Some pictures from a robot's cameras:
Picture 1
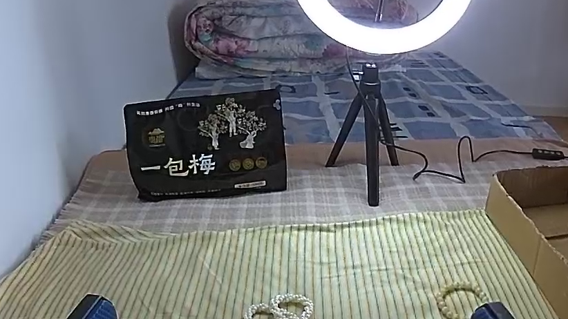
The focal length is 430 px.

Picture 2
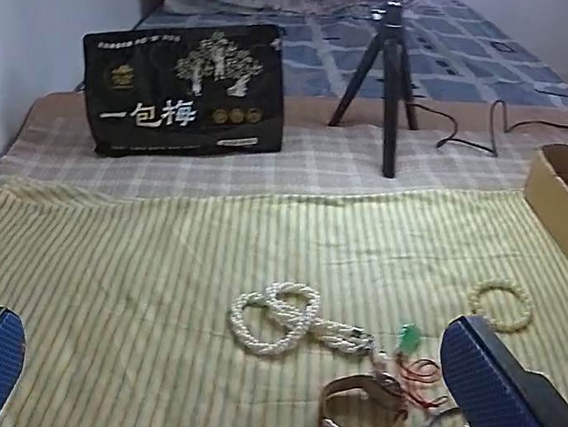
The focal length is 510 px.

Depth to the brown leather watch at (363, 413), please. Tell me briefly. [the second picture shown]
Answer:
Somewhere near 0.305 metres.
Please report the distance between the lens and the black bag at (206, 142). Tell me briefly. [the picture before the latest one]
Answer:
I'd estimate 0.619 metres.
